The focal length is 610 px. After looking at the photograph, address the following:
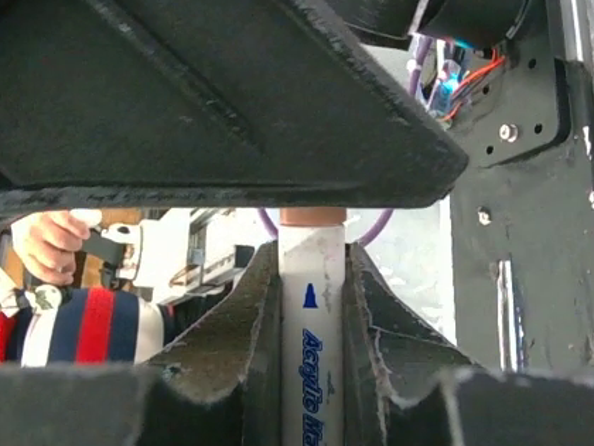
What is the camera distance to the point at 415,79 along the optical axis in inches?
17.91

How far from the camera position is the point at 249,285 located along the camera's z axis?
11.4 centimetres

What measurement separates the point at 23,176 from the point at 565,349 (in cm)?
28.7

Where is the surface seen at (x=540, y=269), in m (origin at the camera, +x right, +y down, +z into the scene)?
(0.133, 0.025, 0.329)

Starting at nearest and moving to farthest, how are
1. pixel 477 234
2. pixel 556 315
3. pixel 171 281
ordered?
pixel 556 315 → pixel 477 234 → pixel 171 281

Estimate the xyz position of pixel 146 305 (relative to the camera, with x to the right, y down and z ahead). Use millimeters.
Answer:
(-260, 141, 1086)

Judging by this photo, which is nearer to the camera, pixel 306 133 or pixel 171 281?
pixel 306 133

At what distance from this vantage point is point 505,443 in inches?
1.26

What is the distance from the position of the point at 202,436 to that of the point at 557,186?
31.6 cm

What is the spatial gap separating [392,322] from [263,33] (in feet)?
0.165

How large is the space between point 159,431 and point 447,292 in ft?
1.241

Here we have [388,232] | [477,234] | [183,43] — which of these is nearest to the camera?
[183,43]

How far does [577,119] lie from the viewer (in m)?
0.316

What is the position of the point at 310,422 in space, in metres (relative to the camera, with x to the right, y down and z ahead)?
(0.003, 0.036, 0.113)

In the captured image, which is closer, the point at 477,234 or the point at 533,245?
the point at 533,245

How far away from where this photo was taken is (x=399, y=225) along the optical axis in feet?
1.521

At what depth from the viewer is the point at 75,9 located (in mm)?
96

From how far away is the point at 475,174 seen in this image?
0.383 m

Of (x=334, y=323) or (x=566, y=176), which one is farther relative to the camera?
(x=566, y=176)

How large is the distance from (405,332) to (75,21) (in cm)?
7.0

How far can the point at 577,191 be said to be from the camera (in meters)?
0.312

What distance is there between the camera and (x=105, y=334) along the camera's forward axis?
1.019m

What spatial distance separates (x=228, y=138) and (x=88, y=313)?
1008 mm
